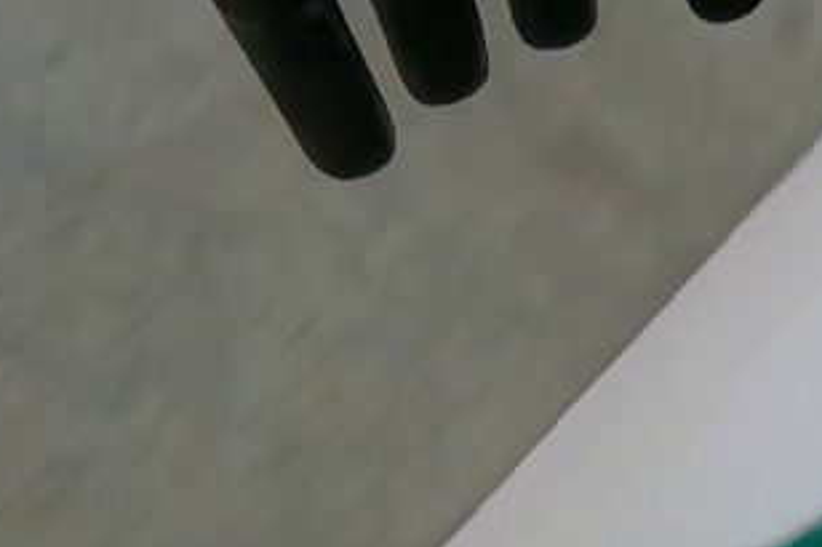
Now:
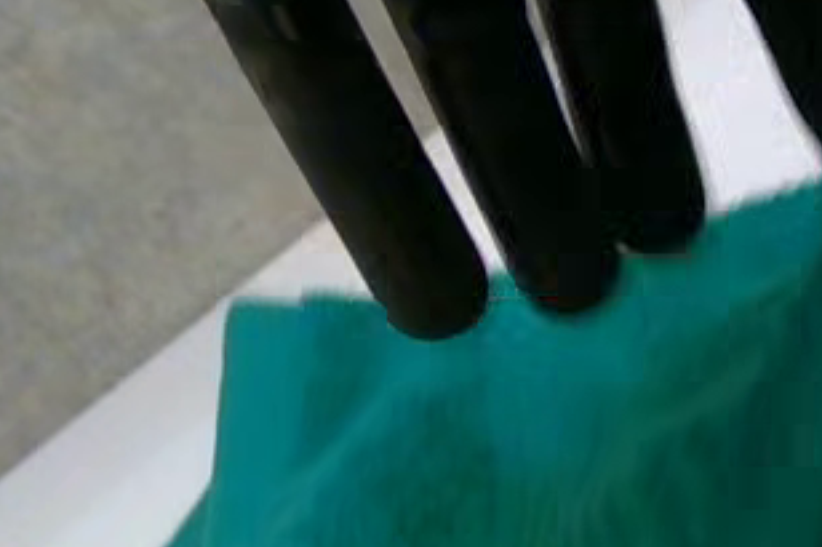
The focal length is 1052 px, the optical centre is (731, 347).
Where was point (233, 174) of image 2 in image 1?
[476, 400]
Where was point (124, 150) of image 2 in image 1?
[389, 394]
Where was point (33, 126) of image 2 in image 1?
[320, 386]
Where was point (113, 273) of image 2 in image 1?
[388, 499]
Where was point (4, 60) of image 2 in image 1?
[295, 335]
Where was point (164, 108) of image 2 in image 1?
[418, 353]
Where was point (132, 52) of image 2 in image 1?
[390, 311]
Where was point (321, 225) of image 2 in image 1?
[552, 434]
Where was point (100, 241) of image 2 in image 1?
[376, 474]
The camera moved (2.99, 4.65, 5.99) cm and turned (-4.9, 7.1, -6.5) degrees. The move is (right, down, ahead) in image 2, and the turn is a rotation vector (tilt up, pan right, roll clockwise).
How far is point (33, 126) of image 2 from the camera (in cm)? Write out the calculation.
In image 1: (320, 386)
Lens distortion: too large to triangulate
Estimated depth ~ 48.1 cm
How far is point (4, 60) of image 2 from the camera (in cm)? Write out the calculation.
In image 1: (295, 335)
Lens distortion: too large to triangulate
Estimated depth ~ 47.0 cm
